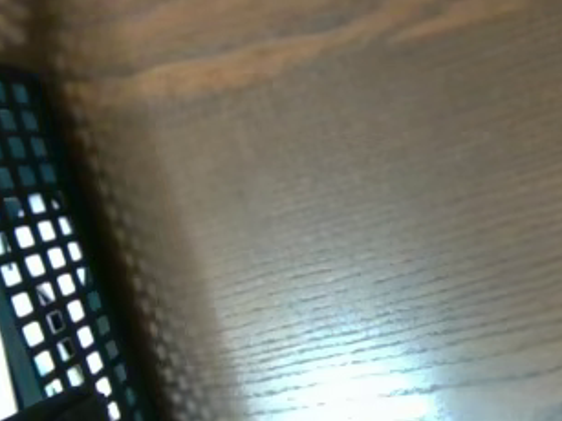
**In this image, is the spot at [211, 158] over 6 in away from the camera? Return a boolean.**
True

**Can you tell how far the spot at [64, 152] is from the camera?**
Maybe 11.9 in.

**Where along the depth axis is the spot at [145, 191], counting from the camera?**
It's about 11.9 in away.

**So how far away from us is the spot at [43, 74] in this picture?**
12.1 in or so.

